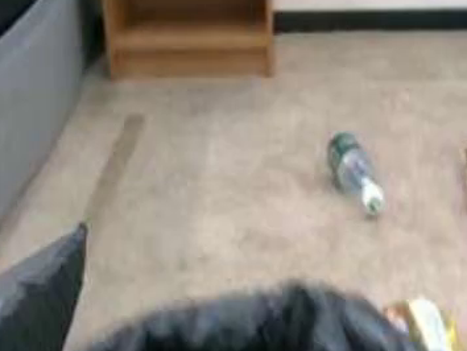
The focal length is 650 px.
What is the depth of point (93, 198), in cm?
111.9
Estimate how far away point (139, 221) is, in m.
1.06
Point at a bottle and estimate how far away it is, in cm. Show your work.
Location: (350, 164)
Edge pixels: (336, 134), (370, 215)
Size in the image = √((370 - 336)² + (215 - 134)²) = 88 px
Actual size ≈ 14.9 cm
Depth = focal length · actual size / size in the image = 650 · 14.9 / 88 = 110.1 cm
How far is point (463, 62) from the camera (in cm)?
166.6
